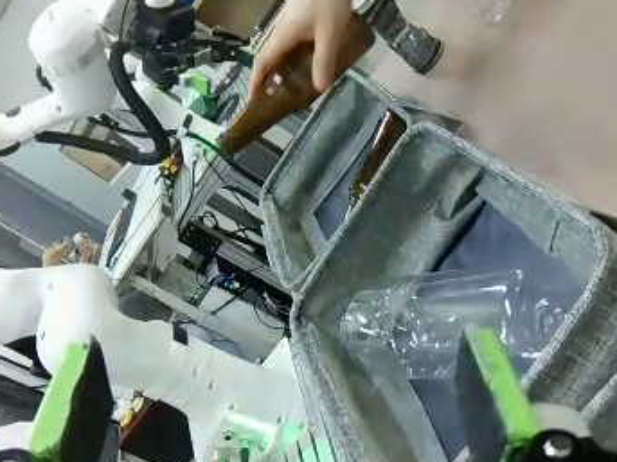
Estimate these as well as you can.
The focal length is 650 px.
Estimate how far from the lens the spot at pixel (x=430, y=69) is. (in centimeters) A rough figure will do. Around 83 centimeters.
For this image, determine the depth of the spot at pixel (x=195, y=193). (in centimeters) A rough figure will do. Estimated at 234 centimeters.
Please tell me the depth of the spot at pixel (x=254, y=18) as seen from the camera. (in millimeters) About 2434 millimeters.
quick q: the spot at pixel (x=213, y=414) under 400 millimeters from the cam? nope
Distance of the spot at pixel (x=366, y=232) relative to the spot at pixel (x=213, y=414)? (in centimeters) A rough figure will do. roughly 49 centimeters
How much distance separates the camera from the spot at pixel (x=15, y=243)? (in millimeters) I'd say 5300 millimeters.
